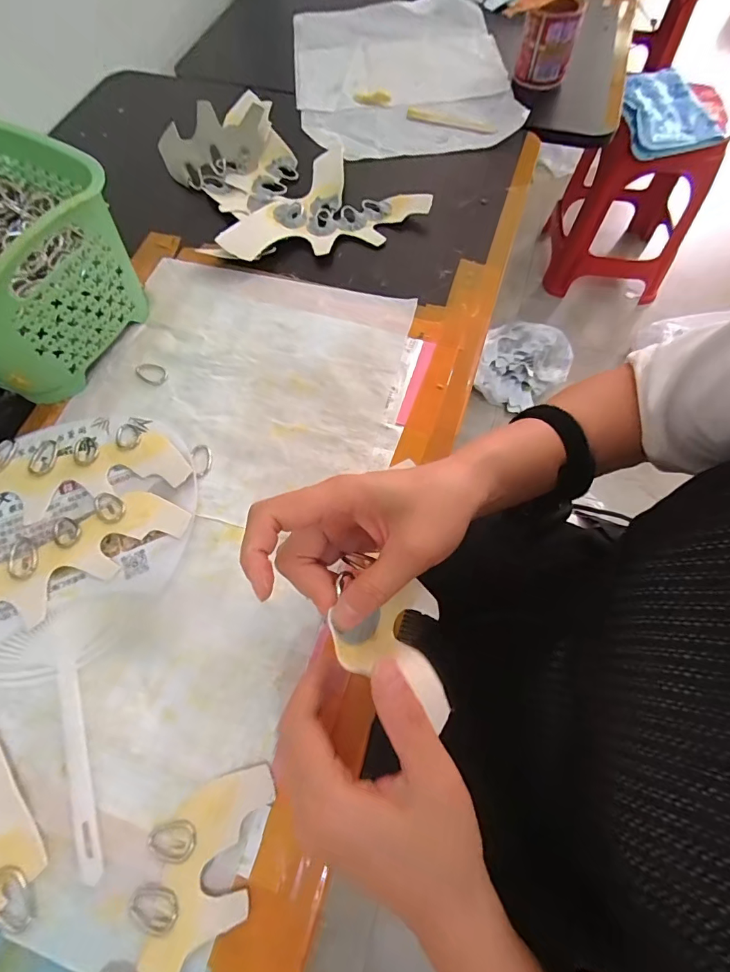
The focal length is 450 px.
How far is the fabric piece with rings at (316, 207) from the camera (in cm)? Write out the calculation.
Edge pixels: (215, 242), (432, 199)
Actual span ≈ 22.9 cm
Span in pixels = √((432 - 215)² + (242 - 199)²) = 221 px
Distance from the camera = focal length × actual span / span in pixels = 450 × 22.9 / 221 = 46.6 cm
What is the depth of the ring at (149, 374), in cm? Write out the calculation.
Edge pixels: (134, 370), (167, 378)
Actual span ≈ 3.1 cm
Span in pixels = √((167 - 134)² + (378 - 370)²) = 34 px
Distance from the camera = focal length × actual span / span in pixels = 450 × 3.1 / 34 = 41.0 cm
